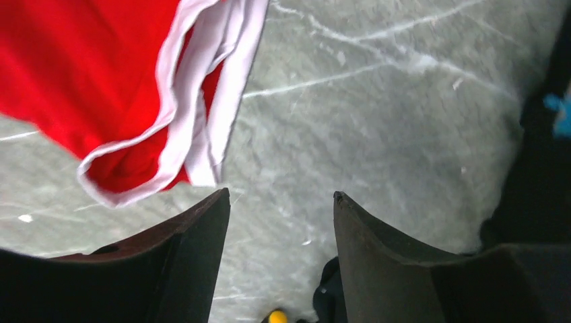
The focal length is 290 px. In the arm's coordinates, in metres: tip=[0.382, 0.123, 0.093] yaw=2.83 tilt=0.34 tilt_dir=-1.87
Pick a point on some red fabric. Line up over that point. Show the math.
Red fabric: pixel (80, 46)
Going straight down, the gripper lands at: (284, 128)
Offset right in the picture ≈ -0.126 m
Offset up in the picture ≈ 0.061 m
Picture right, in the arm's axes = (cos(yaw), sin(yaw)) = (cos(2.83), sin(2.83)) = (-0.952, 0.307)
Picture up, in the arm's axes = (-sin(yaw), cos(yaw)) = (-0.307, -0.952)
Move = offset right × picture right + offset up × picture up = -0.126 × (-0.952, 0.307) + 0.061 × (-0.307, -0.952) = (0.101, -0.097) m
New position = tip + move = (0.382, 0.123) + (0.101, -0.097) = (0.483, 0.026) m
Distance to move = √(0.101² + (-0.097)²) = 0.140 m
Lined up already (within 0.02 m)? 0.140 ≥ 0.02, so no
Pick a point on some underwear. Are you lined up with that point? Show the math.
Underwear: pixel (125, 70)
Going straight down, the gripper lands at: (284, 128)
Offset right in the picture ≈ -0.101 m
Offset up in the picture ≈ 0.047 m
Picture right, in the arm's axes = (cos(yaw), sin(yaw)) = (cos(2.83), sin(2.83)) = (-0.952, 0.307)
Picture up, in the arm's axes = (-sin(yaw), cos(yaw)) = (-0.307, -0.952)
Move = offset right × picture right + offset up × picture up = -0.101 × (-0.952, 0.307) + 0.047 × (-0.307, -0.952) = (0.082, -0.076) m
New position = tip + move = (0.382, 0.123) + (0.082, -0.076) = (0.464, 0.047) m
Distance to move = √(0.082² + (-0.076)²) = 0.112 m
Lined up (within 0.02 m)? 0.112 ≥ 0.02, so no
